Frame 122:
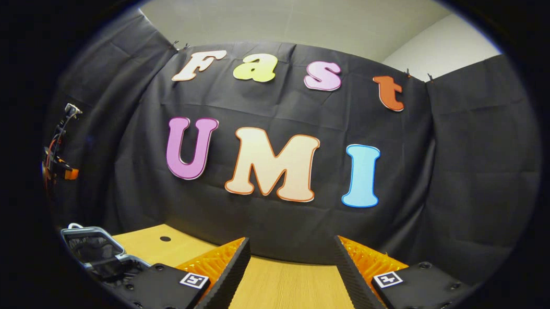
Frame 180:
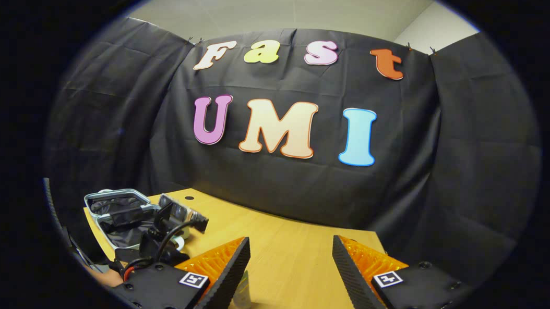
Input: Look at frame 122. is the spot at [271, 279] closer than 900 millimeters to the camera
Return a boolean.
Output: true
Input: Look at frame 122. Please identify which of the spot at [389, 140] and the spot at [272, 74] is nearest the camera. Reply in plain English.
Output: That would be the spot at [389, 140].
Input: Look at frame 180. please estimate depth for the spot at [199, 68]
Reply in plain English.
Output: The spot at [199, 68] sits about 1019 millimeters away.
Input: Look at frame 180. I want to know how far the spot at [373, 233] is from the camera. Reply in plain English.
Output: That's 619 millimeters.
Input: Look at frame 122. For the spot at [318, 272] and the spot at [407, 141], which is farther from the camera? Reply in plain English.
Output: The spot at [407, 141] is more distant.
